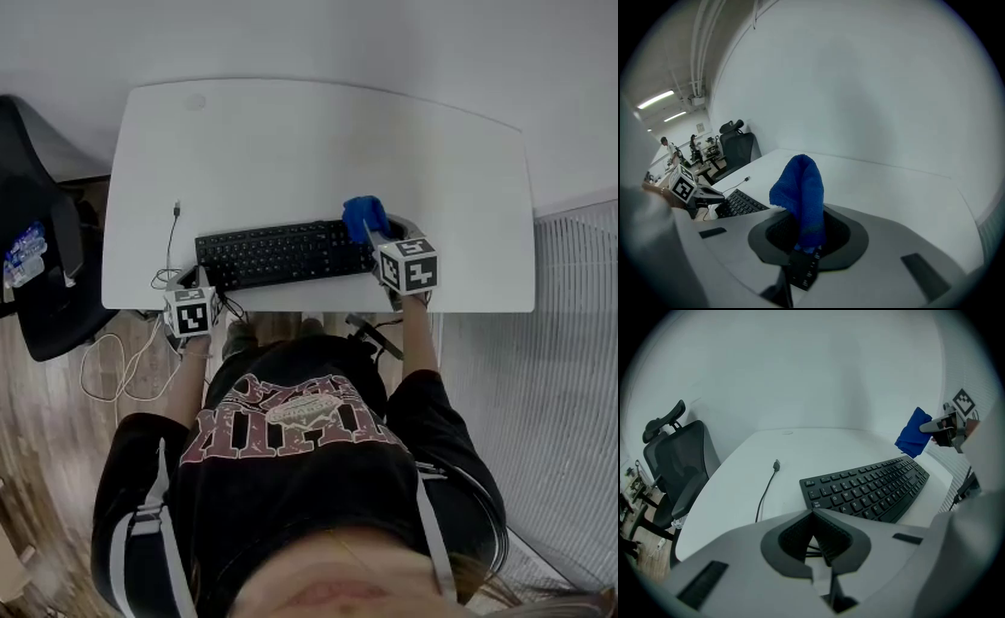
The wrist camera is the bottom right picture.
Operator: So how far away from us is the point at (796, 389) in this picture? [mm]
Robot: 395 mm.
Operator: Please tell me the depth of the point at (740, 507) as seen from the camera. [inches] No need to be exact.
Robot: 5 in.
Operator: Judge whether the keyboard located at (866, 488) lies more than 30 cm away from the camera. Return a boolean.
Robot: False
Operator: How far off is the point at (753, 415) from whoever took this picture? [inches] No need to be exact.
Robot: 17 in.
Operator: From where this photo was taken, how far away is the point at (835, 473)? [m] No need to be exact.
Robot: 0.17 m.
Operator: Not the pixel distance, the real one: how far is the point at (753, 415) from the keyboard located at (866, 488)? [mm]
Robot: 602 mm.
